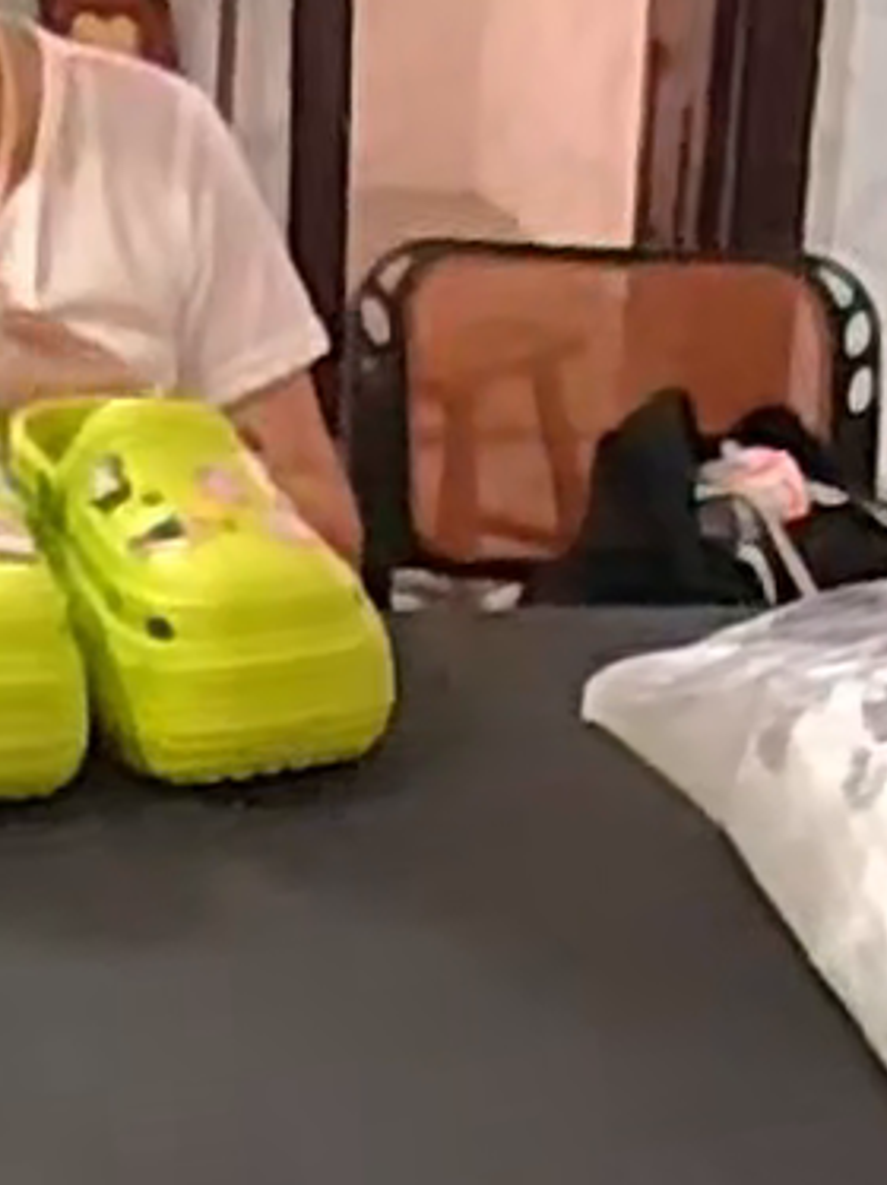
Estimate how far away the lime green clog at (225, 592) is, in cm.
99.5
